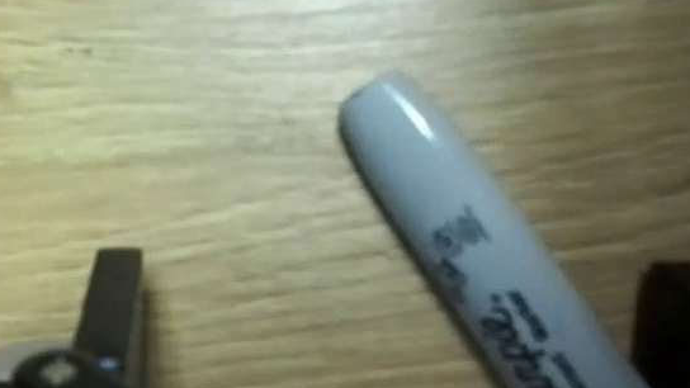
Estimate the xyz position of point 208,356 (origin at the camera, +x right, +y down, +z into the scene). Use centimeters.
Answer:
(-2.5, 3.0, 17.1)

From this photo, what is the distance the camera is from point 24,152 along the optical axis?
6.58 inches

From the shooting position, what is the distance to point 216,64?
0.550ft

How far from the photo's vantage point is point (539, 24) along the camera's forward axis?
16.9cm

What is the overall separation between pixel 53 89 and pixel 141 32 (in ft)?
0.064

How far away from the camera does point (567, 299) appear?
15.9 cm

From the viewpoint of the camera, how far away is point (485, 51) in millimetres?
169

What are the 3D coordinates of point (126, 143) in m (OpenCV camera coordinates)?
(-0.040, -0.009, 0.168)

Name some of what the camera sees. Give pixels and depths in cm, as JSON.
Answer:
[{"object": "marker", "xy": [520, 299], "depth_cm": 15.7}]

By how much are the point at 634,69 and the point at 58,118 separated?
10.2 cm

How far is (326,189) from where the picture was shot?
170 mm

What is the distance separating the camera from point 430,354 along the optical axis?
0.565ft

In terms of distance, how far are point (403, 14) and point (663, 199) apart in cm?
5.5

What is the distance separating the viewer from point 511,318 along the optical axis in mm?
157

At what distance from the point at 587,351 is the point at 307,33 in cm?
7.1
